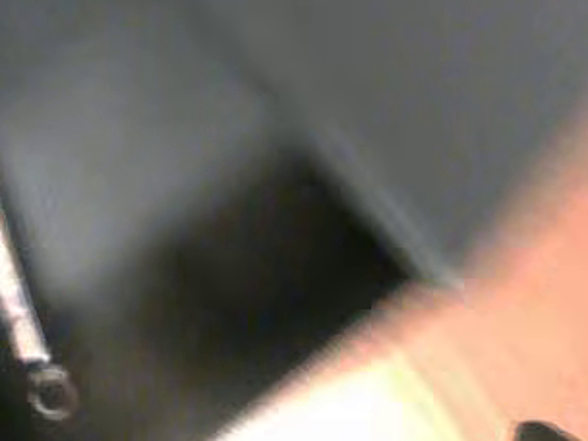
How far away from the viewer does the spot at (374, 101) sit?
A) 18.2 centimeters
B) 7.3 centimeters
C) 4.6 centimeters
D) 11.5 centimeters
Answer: A) 18.2 centimeters
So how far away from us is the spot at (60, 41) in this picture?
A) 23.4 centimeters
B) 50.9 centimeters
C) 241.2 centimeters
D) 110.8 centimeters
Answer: A) 23.4 centimeters
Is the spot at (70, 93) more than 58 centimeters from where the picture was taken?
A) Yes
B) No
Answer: B) No
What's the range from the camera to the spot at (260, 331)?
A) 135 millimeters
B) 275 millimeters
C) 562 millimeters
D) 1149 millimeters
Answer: B) 275 millimeters
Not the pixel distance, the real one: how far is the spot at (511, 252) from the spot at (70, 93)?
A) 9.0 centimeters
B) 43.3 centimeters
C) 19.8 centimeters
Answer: C) 19.8 centimeters
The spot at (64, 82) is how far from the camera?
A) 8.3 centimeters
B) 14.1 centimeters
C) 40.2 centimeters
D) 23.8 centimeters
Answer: D) 23.8 centimeters
